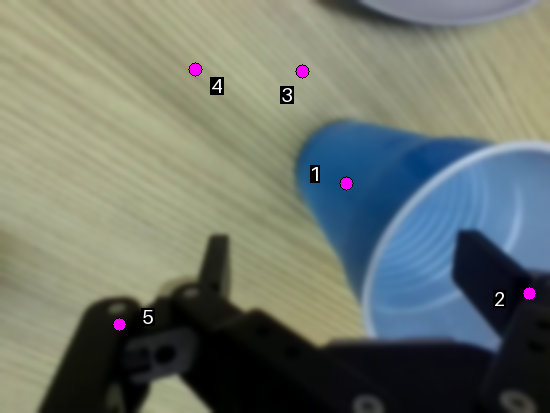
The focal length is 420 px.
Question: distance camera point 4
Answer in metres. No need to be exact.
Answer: 0.20

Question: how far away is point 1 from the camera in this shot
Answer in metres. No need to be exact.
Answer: 0.17

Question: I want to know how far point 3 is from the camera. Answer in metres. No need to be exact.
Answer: 0.22

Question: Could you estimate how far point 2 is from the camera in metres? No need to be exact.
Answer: 0.11

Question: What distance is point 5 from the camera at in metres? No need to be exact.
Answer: 0.10

